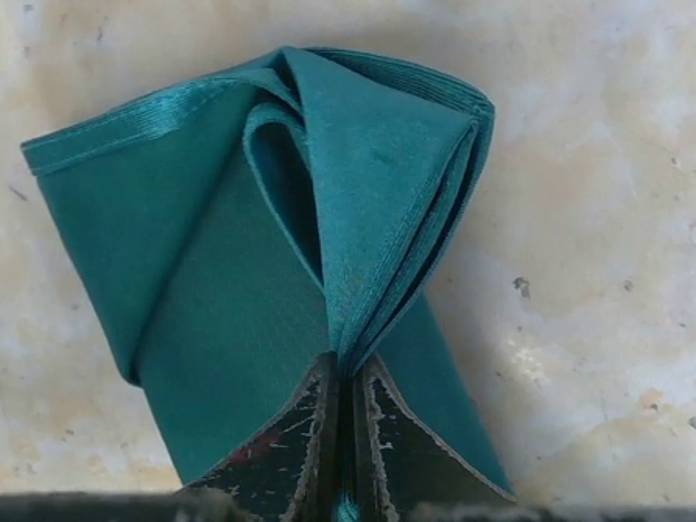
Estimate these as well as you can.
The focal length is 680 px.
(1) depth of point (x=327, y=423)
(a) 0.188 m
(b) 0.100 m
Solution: b
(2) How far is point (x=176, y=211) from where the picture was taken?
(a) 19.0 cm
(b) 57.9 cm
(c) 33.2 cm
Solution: a
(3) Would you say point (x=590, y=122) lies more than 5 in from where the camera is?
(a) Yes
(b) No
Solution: a
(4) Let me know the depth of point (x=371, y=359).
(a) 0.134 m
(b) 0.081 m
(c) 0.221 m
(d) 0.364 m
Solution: a
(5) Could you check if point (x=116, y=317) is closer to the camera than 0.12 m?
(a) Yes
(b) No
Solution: b
